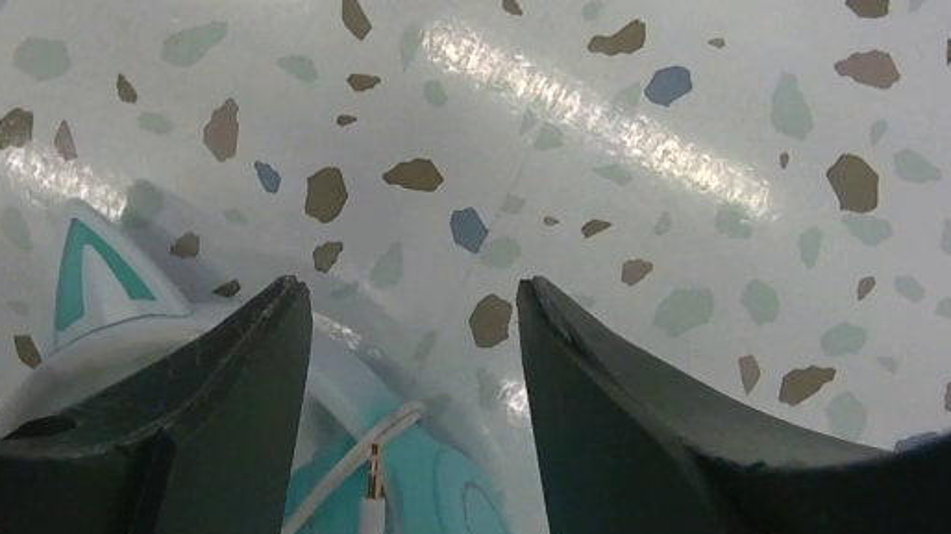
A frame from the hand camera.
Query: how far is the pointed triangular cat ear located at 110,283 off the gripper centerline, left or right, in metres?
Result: 0.094 m left
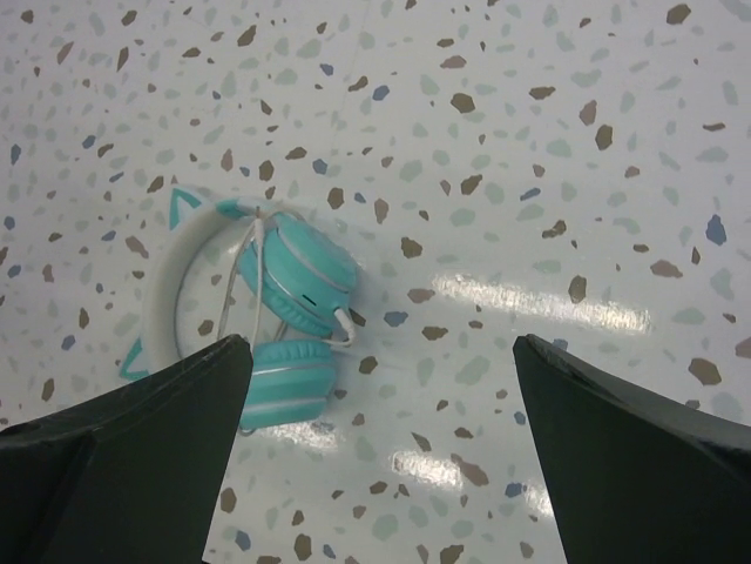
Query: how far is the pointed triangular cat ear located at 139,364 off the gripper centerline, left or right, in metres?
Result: 0.200 m left
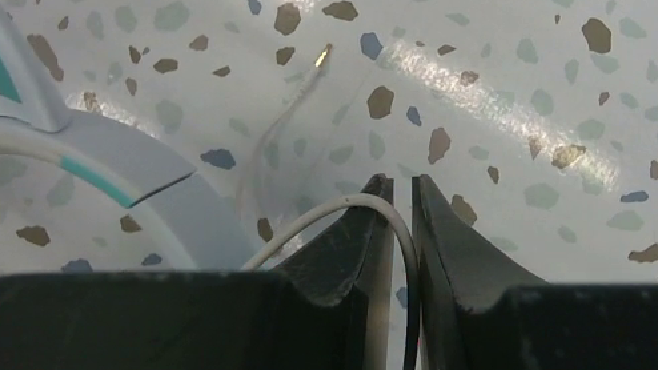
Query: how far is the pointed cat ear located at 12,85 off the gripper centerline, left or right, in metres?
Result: 0.102 m left
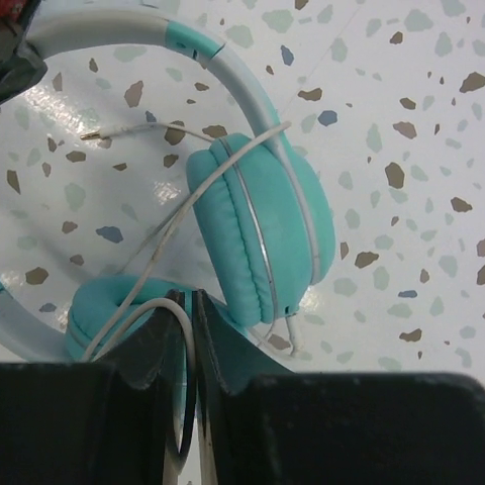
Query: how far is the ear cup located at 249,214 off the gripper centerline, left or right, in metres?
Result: 0.026 m right
